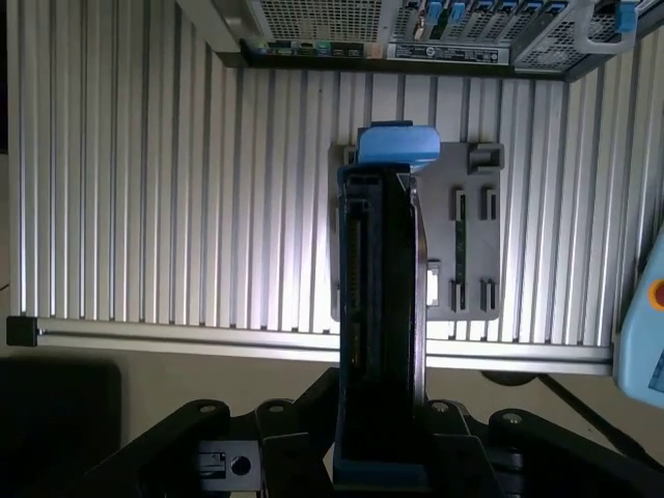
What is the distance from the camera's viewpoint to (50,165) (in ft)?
1.71

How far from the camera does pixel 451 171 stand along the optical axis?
1.670ft

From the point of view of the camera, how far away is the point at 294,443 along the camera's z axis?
9.6 cm

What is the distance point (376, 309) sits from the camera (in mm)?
116

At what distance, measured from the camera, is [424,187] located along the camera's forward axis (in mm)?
511

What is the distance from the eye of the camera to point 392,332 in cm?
11.5

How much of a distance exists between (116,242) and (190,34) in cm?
27.9

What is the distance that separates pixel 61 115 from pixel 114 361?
1011mm

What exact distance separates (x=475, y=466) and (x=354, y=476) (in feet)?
0.11

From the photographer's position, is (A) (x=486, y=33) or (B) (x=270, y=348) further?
(B) (x=270, y=348)

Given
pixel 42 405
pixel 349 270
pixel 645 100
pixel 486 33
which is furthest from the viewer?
pixel 42 405

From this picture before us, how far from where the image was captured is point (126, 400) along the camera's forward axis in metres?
1.32

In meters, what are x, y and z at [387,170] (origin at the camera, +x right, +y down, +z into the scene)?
(0.016, -0.024, 0.118)

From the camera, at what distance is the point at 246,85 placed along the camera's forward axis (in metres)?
0.52

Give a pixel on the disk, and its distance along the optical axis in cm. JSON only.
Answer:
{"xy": [394, 147], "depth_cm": 11.8}

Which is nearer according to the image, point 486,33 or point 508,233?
point 486,33

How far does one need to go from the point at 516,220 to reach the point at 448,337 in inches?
6.86

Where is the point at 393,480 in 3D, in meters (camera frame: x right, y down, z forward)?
(0.016, 0.057, 0.103)
